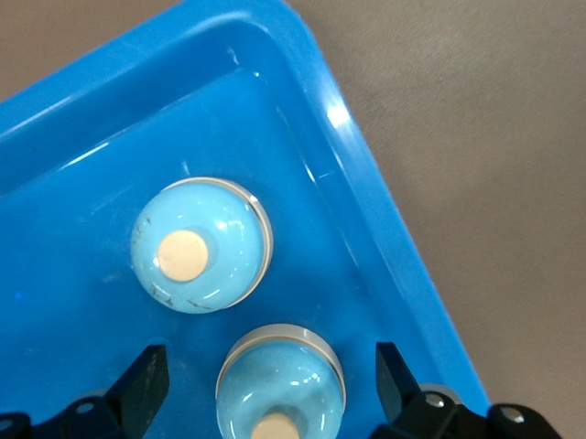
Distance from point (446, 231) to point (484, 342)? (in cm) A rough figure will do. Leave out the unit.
6
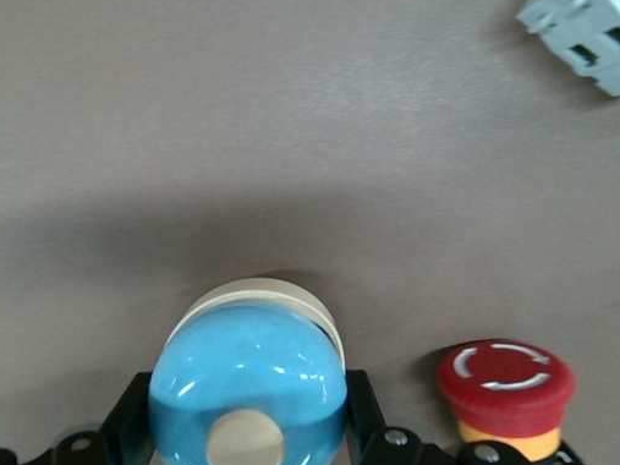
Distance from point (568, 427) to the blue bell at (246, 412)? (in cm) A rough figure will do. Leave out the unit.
12
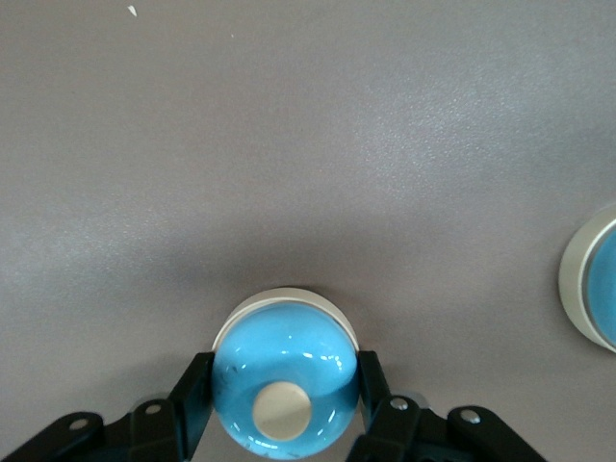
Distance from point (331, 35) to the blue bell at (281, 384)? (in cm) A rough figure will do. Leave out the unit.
14
